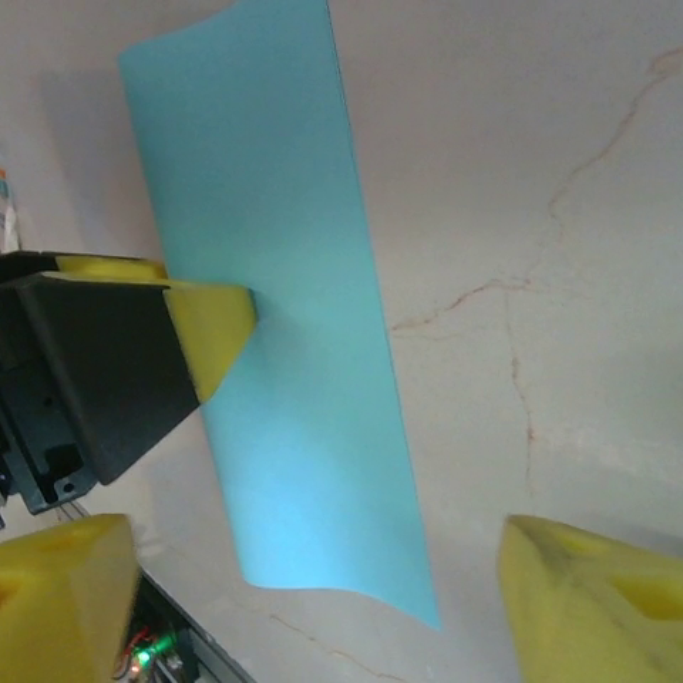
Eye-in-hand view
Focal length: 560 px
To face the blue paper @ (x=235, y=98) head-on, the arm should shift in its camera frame up.
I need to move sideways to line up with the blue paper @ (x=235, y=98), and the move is 26 mm left.
